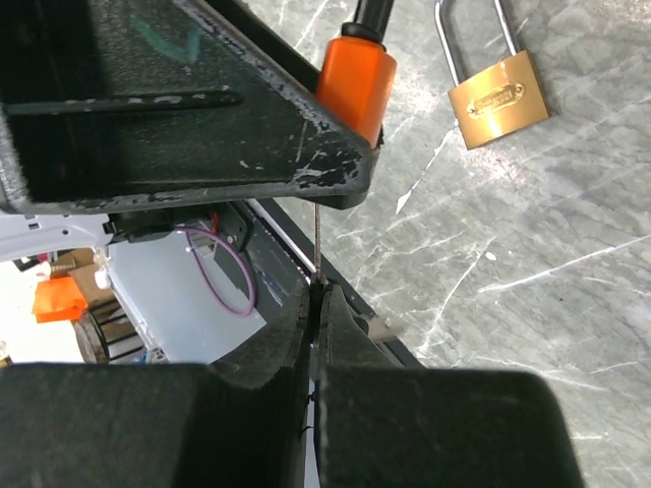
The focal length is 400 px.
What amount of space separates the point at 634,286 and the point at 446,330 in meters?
0.148

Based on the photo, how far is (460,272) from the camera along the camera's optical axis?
0.332 metres

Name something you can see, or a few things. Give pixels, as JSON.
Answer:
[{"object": "thin key", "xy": [317, 244]}]

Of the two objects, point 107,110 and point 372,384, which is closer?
point 372,384

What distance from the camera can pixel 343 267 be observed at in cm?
42.3

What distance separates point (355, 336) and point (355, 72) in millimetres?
63

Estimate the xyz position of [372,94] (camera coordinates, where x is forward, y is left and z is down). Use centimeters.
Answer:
(9.9, -1.0, -3.7)

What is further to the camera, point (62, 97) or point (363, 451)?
point (62, 97)

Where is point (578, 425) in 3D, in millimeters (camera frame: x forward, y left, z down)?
(297, -185, 138)

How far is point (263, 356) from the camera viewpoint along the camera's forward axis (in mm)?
80

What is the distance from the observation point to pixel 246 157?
9.8 centimetres

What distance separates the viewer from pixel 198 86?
0.304 ft

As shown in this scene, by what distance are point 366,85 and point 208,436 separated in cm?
8.6

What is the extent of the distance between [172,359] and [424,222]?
69.0 centimetres

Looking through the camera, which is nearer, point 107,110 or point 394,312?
point 107,110

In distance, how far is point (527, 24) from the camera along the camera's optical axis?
0.253m

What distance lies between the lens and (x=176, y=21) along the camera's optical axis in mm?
88

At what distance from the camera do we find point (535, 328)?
30.1cm
